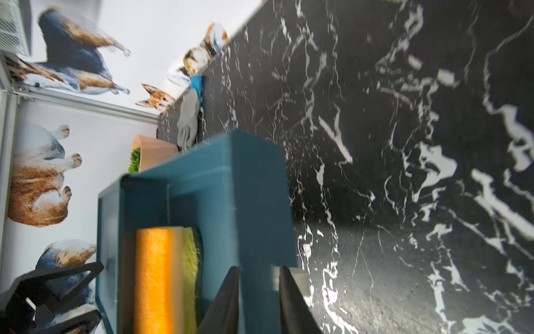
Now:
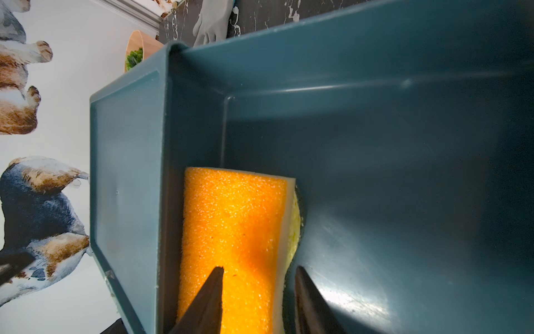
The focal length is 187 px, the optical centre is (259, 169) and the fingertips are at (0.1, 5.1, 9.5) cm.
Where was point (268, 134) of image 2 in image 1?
[189, 200]
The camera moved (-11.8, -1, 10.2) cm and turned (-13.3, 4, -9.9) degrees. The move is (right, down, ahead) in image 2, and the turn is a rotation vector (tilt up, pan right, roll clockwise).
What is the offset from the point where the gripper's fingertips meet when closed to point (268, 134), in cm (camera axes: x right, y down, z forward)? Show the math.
Match in image 1: (189, 200)
Lens distortion: small
With the camera's turn undone = (189, 200) rotated by (13.3, -4, 9.9) degrees = (173, 143)
Disparity in x = 173 - 268 = -95 px
Pixels from centre = 173 - 259 = -86 px
Depth = (focal length * move right - pixels from centre * move ahead) / disparity = (187 * (-11.8) - (-86) * 10.2) / (-95) = (-2206.6 - (-877.2)) / (-95) = -1329.4 / (-95) = 14.0 cm
Right of the camera = (x - centre x) * depth / focal length = (268 - 259) * 14.0 / 187 = 0.7 cm
Down from the camera = (y - centre y) * depth / focal length = (134 - 169) * 14.0 / 187 = -2.6 cm
From the fingertips = (right, down, depth) - fingertips = (0.7, -2.6, 14.0) - (0.1, 5.1, 9.5) = (0.6, -7.7, 4.5) cm
Would closing now pinch that exact spot? no
